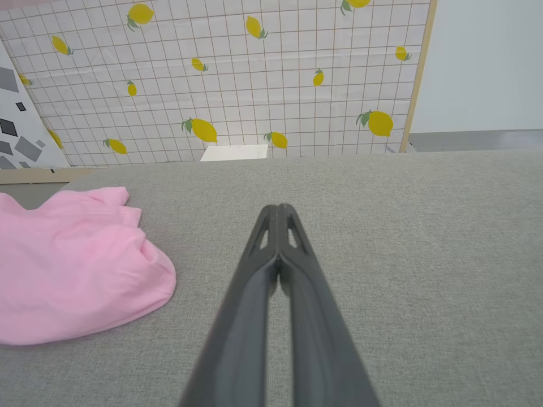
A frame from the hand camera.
- what's the real distance the point at x=477, y=288 to the garment at x=64, y=265
No need to be exact. Tell me briefly.
- ~14 in
- what's the real distance the point at x=132, y=333 to the point at x=464, y=42
No need to be exact. Tell me briefly.
- ~44 in
- what's the real distance the point at x=119, y=18 to the point at x=520, y=289
No need to be exact. Tell me briefly.
- ~39 in
- what's the real distance the point at x=439, y=72 to the point at x=159, y=293
No need to be exact. Tell me briefly.
- ~42 in
- How far back from the garment at x=64, y=265 is the point at x=439, y=72 along the optical axis? No need to be exact. Tell me briefly.
- 27 in, approximately.
- Which of these two is further from the camera: the point at x=464, y=42, the point at x=159, y=293? Tell me briefly.
- the point at x=464, y=42
